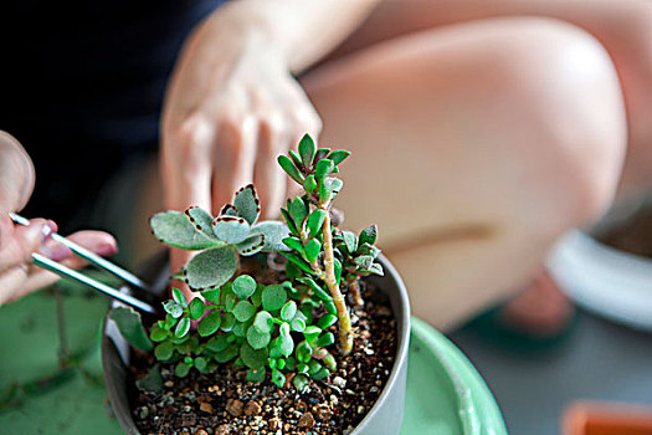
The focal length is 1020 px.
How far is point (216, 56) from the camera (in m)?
0.560
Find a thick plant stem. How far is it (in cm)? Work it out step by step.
Position in the image: (335, 288)
Edge pixels: (321, 206), (347, 354)
Size in pixels = sqrt((347 - 321)^2 + (354 - 206)^2) = 150 px
Physical size ≈ 6.1 cm
Distance from the camera = focal length * physical size / size in pixels = 1020 * 6.1 / 150 = 41.5 cm
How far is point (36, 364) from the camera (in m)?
0.506
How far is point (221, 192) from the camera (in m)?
0.489
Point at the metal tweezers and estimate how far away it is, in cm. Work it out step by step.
Position in the image: (86, 279)
Edge pixels: (9, 215), (155, 310)
Size in pixels = sqrt((155 - 9)^2 + (310 - 215)^2) = 174 px
Physical size ≈ 6.8 cm
Distance from the camera = focal length * physical size / size in pixels = 1020 * 6.8 / 174 = 39.9 cm
